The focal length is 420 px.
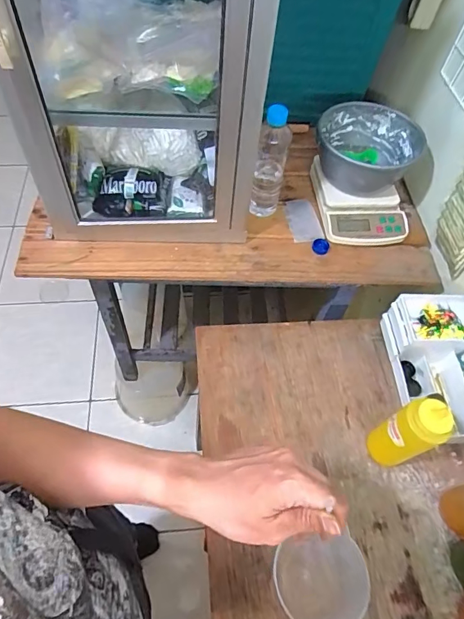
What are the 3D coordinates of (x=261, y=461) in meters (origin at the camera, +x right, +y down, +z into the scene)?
(0.025, 0.133, 0.400)

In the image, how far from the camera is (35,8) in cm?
69.4

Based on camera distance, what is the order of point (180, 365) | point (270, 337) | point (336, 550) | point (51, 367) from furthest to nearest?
1. point (51, 367)
2. point (180, 365)
3. point (270, 337)
4. point (336, 550)

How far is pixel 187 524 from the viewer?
1310mm

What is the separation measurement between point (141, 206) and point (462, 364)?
24.40 inches

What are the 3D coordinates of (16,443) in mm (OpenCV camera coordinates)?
(-187, 113, 374)

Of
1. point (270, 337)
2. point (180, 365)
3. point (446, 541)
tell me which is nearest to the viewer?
point (446, 541)

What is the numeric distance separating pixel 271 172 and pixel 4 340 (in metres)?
1.228

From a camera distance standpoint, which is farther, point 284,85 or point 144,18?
point 284,85

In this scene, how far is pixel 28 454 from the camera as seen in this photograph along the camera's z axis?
1.224ft

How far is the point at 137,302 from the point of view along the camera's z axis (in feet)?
5.313

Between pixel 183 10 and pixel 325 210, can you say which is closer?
pixel 183 10

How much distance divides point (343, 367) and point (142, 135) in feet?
1.808

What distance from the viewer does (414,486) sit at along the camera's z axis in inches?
27.69

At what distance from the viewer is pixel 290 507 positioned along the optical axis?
38.3 centimetres

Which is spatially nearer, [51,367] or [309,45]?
[309,45]

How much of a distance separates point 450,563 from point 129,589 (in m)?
0.471

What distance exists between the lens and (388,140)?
2.711ft

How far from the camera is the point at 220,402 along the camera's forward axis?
2.425ft

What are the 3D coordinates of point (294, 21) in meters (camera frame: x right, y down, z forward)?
(0.118, -0.555, 0.759)

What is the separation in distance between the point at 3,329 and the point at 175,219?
1.116m

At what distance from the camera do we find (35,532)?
1.026 feet

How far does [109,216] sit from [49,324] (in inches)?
37.56
